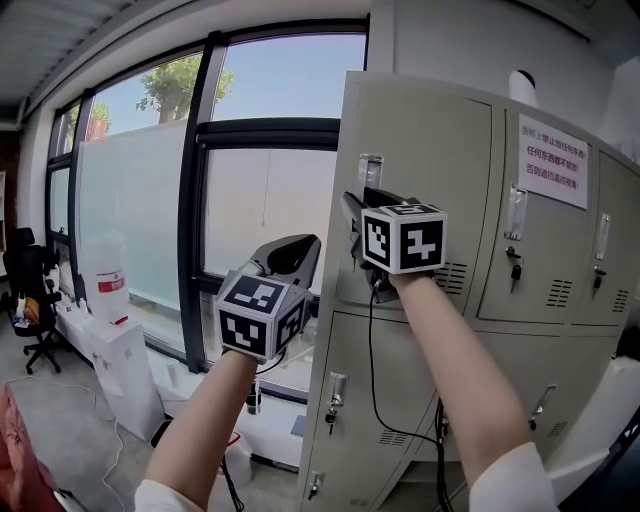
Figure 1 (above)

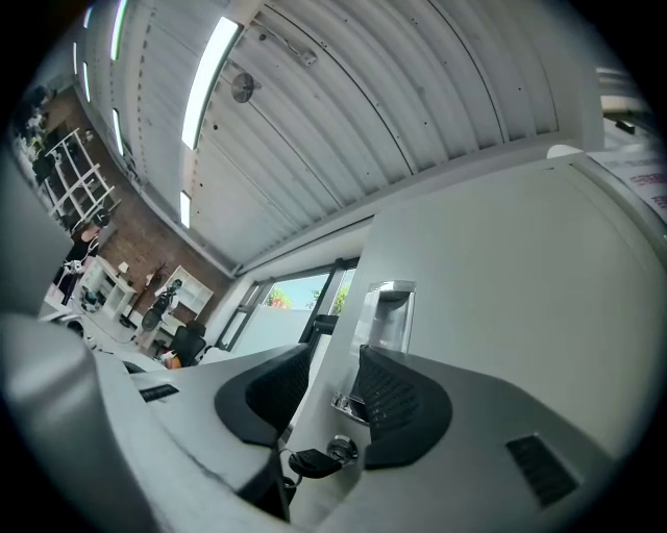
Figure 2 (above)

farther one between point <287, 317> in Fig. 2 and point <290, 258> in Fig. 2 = point <290, 258> in Fig. 2
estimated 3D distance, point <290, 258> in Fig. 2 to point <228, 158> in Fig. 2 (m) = 1.43
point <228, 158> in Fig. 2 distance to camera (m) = 1.39
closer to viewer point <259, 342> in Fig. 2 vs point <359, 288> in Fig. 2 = point <359, 288> in Fig. 2
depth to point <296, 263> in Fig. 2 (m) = 2.02
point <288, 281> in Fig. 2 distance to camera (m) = 2.35
